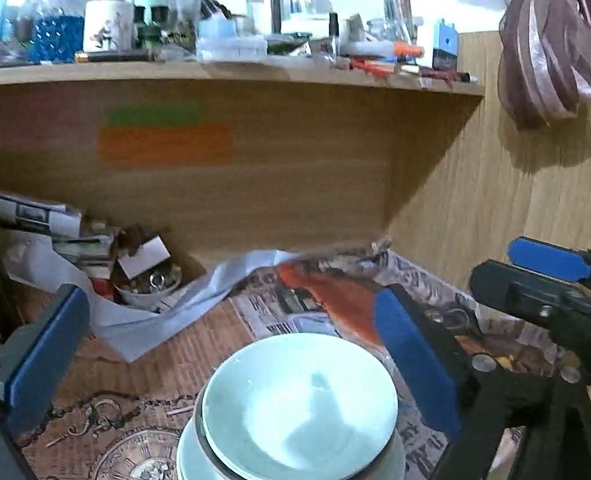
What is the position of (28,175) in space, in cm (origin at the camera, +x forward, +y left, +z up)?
(42.1, 40.2, 8.5)

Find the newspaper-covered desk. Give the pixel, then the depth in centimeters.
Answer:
[140,367], 38.0 centimeters

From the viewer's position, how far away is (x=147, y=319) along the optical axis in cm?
45.4

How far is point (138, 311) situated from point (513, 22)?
58.8cm

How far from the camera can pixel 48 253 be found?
0.357 meters

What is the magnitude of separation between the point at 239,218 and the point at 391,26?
39.8cm

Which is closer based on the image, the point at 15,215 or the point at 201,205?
the point at 15,215

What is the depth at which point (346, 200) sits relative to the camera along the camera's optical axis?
667mm

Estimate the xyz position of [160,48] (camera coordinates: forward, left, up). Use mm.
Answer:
(262, 115, 167)

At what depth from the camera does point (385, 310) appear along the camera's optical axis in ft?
0.375

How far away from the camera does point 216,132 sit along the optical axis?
1.709 ft

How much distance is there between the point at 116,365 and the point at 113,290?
0.403 ft

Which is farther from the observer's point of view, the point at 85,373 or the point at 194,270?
the point at 194,270

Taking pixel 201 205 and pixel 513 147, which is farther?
pixel 201 205

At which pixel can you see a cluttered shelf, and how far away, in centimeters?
(186, 72), 27.8 centimeters

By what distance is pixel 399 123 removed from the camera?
2.061ft

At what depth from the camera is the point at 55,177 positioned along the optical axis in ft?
1.451

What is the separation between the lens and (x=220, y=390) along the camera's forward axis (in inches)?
10.48

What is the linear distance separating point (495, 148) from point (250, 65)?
36.3 cm
